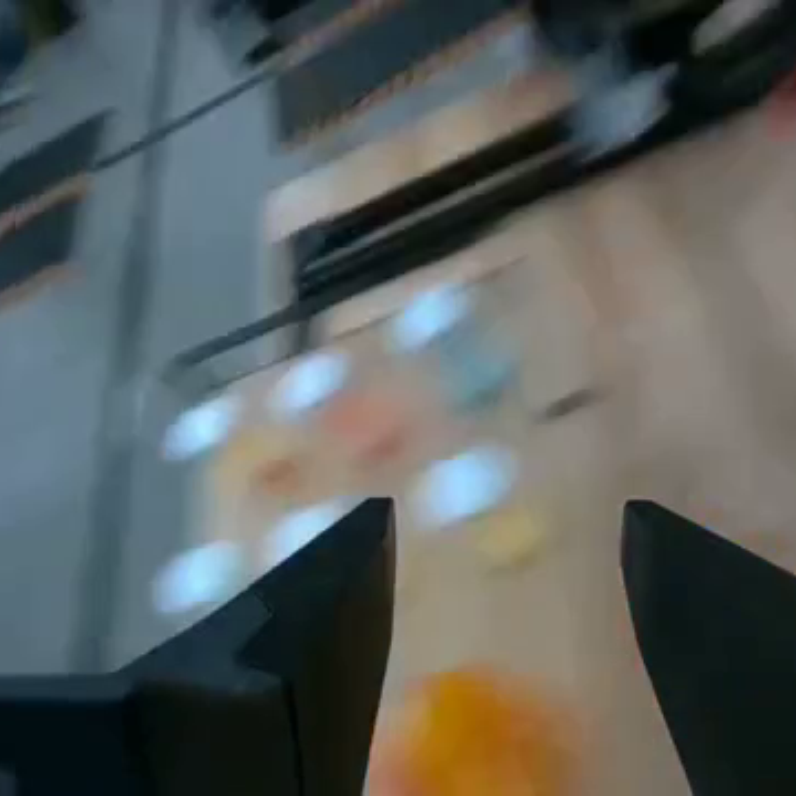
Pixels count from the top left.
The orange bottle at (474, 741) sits 131 millimeters from the gripper's fingertips.
